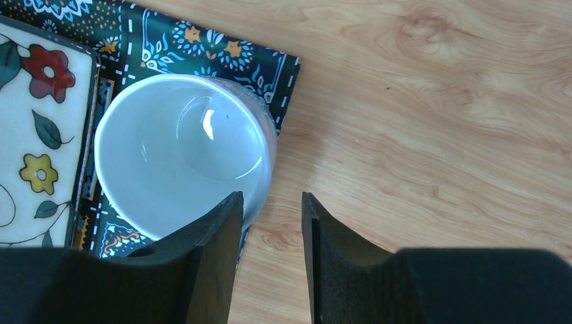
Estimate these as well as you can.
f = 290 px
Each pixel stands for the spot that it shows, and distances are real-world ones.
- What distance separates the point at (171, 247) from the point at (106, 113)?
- 9.3 cm
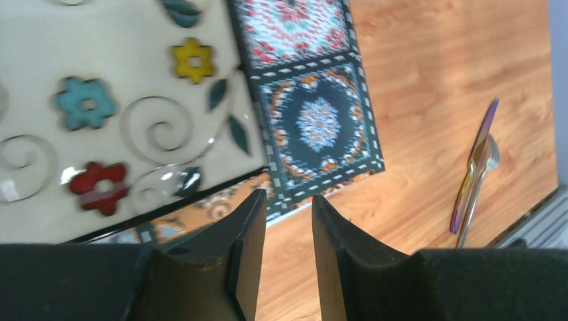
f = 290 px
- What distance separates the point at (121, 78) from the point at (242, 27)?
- 10.5 cm
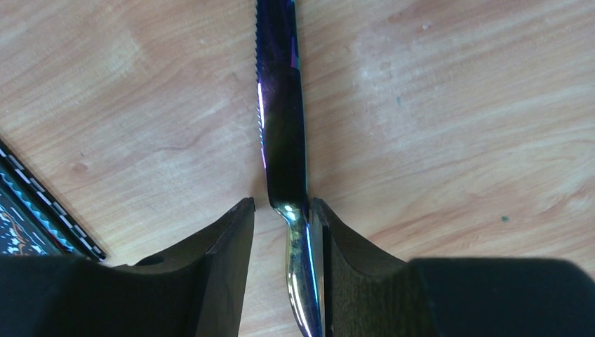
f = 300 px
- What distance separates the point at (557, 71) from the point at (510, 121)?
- 2.3 cm
